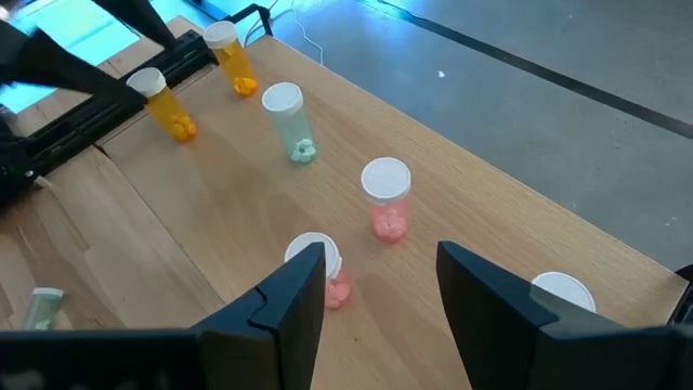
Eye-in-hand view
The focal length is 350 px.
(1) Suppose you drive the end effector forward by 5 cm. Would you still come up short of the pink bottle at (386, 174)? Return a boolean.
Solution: true
